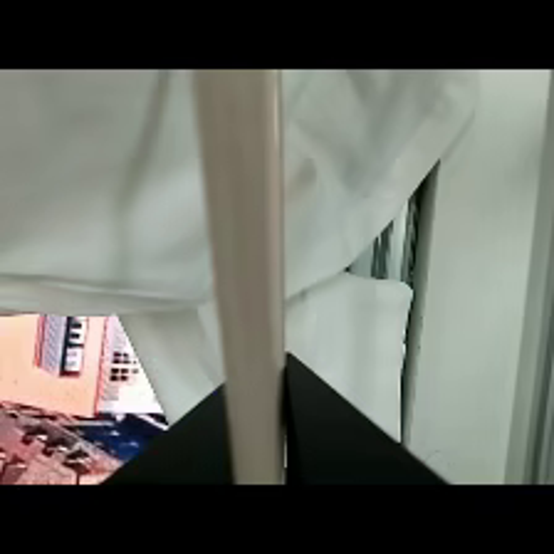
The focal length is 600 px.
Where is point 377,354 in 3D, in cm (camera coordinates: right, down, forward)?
(6.3, 3.6, 31.5)

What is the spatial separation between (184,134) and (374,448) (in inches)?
8.22

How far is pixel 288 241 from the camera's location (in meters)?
0.297

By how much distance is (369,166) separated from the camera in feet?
0.997

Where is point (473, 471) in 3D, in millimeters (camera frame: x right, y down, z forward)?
(119, 103, 330)

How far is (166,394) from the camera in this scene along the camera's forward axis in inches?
11.58

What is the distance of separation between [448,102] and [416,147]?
27 millimetres

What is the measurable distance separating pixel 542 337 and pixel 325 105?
17.4 cm

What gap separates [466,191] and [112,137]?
0.184 metres

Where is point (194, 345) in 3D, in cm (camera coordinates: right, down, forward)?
(-3.2, 2.9, 29.5)

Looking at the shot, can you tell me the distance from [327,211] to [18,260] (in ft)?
0.500

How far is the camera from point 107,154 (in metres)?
0.286

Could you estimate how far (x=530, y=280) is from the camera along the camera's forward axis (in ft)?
1.065

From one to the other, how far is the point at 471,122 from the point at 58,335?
236mm

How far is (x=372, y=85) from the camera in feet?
0.984

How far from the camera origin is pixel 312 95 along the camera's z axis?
298 mm

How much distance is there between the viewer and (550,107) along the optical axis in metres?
0.317

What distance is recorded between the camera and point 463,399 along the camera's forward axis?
12.81 inches
